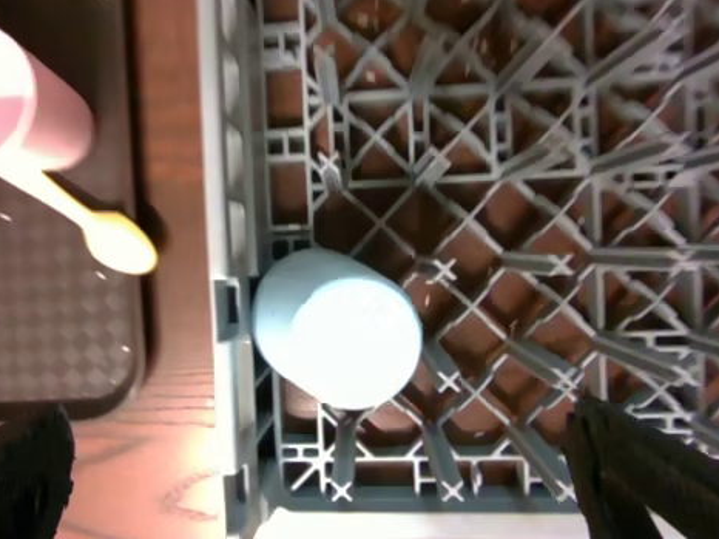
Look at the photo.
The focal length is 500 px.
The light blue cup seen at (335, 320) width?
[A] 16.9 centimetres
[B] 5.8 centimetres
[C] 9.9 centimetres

[B]

